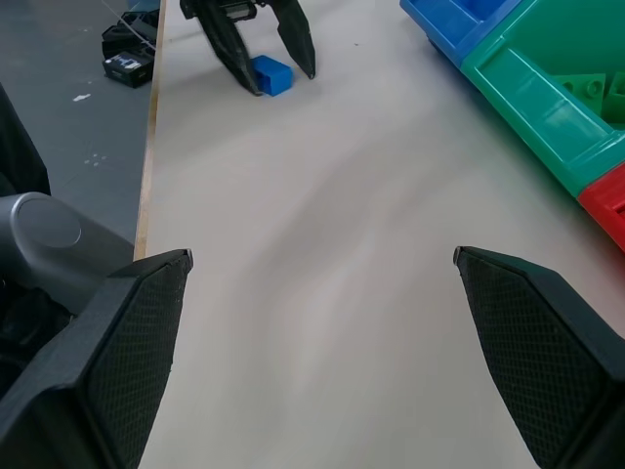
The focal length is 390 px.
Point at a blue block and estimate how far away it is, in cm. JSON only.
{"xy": [274, 77], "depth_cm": 26.6}
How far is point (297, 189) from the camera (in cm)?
22.0
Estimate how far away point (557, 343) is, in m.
0.065
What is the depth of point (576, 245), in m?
0.182
